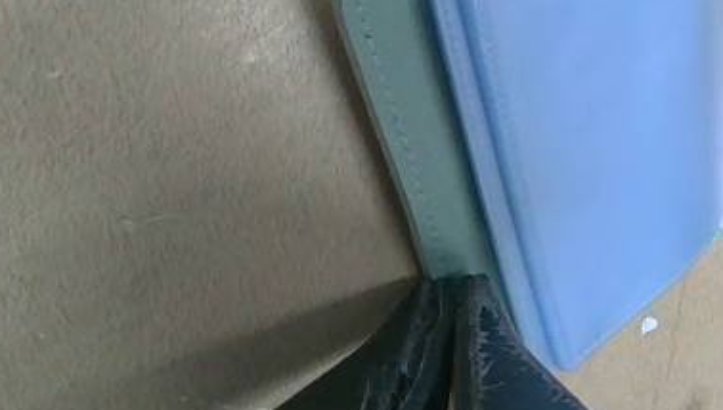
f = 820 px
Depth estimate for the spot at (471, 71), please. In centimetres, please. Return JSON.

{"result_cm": 12.5}

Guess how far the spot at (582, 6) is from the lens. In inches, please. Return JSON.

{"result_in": 5.0}

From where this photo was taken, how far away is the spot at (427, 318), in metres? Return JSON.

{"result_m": 0.118}

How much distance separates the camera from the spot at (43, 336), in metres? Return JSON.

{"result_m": 0.123}

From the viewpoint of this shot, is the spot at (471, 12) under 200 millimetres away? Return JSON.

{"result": true}

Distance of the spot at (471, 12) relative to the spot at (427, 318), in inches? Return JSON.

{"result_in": 1.8}

